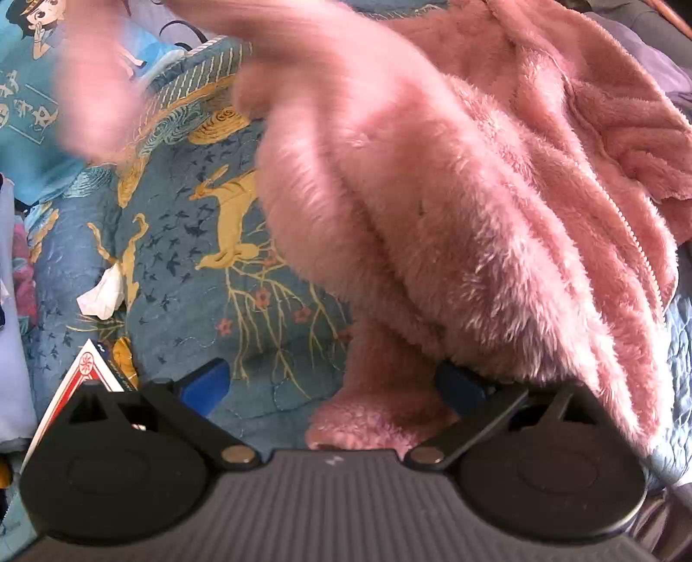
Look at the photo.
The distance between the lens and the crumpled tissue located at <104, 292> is 10 inches.
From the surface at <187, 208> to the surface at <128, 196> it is 5 inches.
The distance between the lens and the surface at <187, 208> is 10 inches.
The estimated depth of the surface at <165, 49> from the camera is 14 inches.
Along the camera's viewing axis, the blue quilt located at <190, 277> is 8 inches out.
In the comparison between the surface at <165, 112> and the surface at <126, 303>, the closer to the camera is the surface at <126, 303>.
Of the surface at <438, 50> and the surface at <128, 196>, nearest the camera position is the surface at <438, 50>.
